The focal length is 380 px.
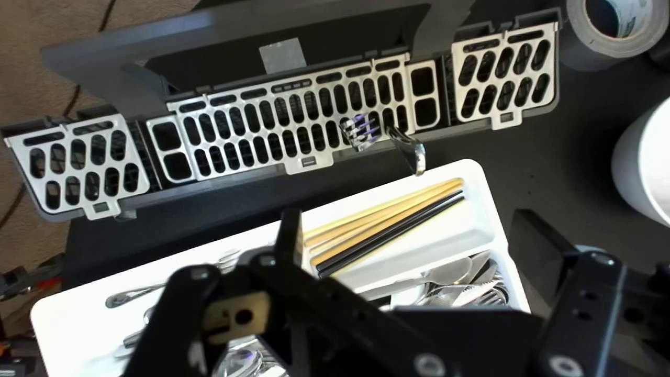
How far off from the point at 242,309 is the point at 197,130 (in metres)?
0.23

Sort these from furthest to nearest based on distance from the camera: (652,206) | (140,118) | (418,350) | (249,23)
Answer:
(652,206), (140,118), (249,23), (418,350)

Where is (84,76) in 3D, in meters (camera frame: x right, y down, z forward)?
(-0.153, -0.068, 0.232)

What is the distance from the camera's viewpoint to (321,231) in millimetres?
449

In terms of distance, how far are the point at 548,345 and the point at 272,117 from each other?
27.0 cm

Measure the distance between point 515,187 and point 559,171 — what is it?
58 mm

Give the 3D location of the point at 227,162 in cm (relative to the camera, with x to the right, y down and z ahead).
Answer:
(-9.1, -2.3, 31.8)

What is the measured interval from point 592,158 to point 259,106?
410 mm

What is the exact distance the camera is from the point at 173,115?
1.004 ft

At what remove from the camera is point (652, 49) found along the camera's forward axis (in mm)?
465

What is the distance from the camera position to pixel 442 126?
339mm

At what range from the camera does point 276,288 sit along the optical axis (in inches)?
4.04

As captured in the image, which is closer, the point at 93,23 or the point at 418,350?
the point at 418,350

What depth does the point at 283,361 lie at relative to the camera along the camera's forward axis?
0.11 metres

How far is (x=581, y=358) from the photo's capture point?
7.0cm

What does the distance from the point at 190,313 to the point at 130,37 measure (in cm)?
18.4

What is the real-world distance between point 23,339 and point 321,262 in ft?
1.27

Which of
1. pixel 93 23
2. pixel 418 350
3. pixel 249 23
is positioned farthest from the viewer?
pixel 93 23

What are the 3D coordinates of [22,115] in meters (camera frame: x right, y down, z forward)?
(-0.955, -0.224, 1.165)

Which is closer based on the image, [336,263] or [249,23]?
[249,23]

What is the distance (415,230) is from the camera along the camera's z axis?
17.81 inches

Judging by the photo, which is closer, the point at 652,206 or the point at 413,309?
the point at 413,309

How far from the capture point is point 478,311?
0.10 meters
